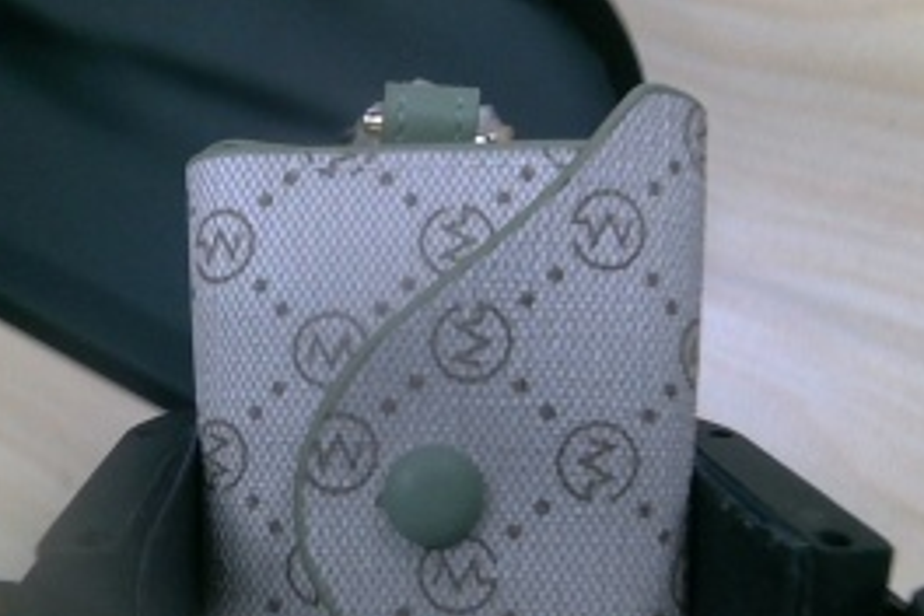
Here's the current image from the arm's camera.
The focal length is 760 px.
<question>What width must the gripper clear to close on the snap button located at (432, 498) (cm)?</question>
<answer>around 1.0cm</answer>
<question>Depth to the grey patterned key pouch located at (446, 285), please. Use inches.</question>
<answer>around 3.1in</answer>
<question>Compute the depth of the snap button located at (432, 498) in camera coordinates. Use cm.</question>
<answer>around 7.8cm</answer>
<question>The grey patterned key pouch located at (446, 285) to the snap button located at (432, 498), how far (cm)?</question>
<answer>around 2.2cm</answer>
